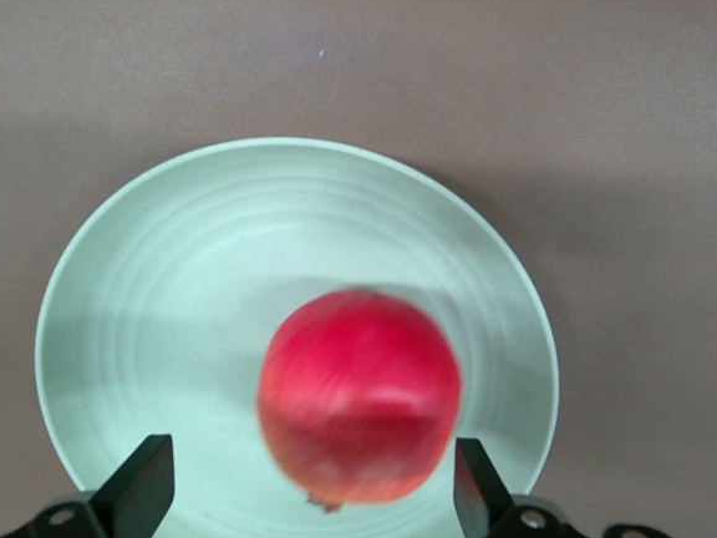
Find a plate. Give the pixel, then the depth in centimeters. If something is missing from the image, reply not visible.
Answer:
(173,284), 21.4 cm
